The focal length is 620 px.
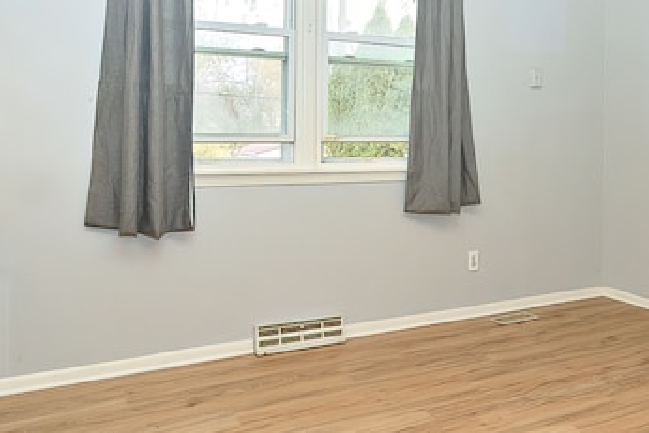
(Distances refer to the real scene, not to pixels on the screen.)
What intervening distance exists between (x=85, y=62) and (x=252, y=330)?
1517 mm

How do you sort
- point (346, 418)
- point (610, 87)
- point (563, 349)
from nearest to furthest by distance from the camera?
point (346, 418)
point (563, 349)
point (610, 87)

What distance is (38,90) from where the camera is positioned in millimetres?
2857

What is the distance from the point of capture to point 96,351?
3.09 metres

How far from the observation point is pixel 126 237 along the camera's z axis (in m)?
3.03

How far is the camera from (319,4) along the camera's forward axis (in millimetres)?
3288

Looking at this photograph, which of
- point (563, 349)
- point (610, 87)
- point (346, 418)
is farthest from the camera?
point (610, 87)

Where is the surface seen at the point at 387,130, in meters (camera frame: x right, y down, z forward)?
(0.37, -0.51, 3.59)

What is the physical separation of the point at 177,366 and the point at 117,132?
115cm

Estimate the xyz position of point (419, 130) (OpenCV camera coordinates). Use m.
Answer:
(0.54, -0.49, 3.46)

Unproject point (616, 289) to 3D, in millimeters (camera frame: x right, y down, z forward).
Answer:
(2016, 511, 4134)

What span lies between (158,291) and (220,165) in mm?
665

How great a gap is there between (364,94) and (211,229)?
3.72ft

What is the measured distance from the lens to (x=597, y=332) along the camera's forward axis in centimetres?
345

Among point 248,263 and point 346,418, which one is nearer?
point 346,418

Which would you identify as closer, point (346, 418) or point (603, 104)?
point (346, 418)

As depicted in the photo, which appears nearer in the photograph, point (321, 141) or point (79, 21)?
point (79, 21)

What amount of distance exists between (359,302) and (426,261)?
48 centimetres

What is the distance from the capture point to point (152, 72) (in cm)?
288

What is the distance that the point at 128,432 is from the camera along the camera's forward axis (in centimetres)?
256

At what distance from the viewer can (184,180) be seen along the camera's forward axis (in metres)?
3.04

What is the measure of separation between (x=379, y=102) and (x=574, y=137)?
4.78ft

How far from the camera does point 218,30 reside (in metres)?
3.15
